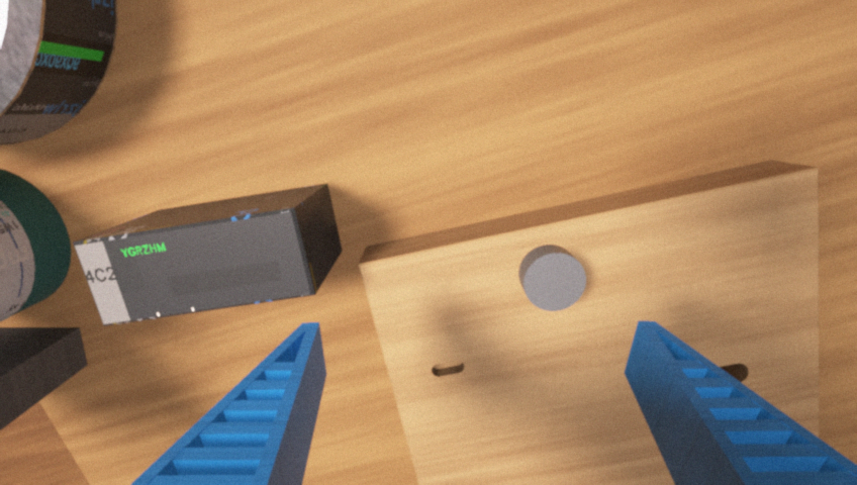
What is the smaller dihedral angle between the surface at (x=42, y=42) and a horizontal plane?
around 87°
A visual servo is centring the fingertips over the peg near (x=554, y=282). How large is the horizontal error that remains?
around 24 millimetres
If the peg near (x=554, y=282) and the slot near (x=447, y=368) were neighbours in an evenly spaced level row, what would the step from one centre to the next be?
around 41 millimetres
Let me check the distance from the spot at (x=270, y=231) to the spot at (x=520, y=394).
around 88 millimetres
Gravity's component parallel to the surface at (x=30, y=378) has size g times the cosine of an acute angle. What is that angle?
around 0°
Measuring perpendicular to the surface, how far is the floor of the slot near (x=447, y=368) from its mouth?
around 5 millimetres
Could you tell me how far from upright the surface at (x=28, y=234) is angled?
around 2°
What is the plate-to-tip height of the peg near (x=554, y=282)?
around 8 millimetres
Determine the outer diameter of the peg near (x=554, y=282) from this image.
around 17 millimetres
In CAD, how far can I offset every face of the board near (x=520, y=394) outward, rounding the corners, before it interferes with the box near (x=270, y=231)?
around 8 millimetres
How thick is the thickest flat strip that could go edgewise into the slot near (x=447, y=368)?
around 4 millimetres
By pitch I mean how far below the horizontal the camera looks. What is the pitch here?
around 74°
